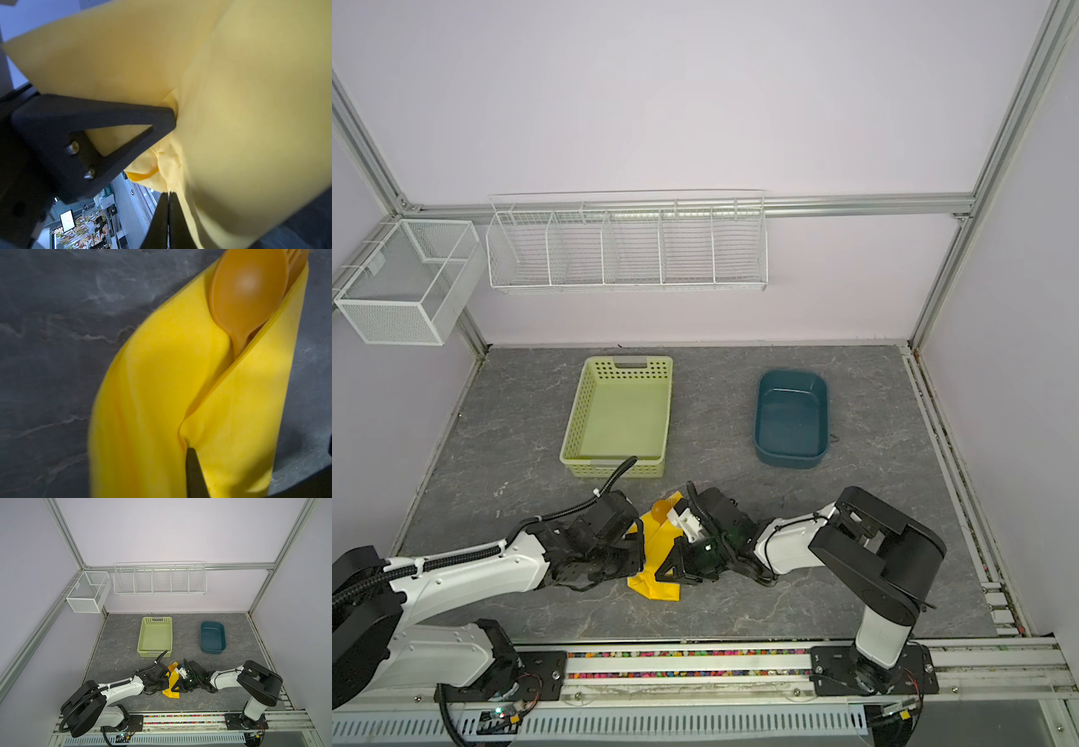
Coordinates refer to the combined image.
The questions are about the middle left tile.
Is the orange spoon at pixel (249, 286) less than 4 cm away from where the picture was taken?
No.

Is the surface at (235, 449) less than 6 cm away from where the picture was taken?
No.

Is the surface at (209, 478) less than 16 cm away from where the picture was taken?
Yes.

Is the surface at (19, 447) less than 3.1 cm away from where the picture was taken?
No.

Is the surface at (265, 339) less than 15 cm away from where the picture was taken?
Yes.

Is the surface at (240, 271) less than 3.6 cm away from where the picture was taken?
No.

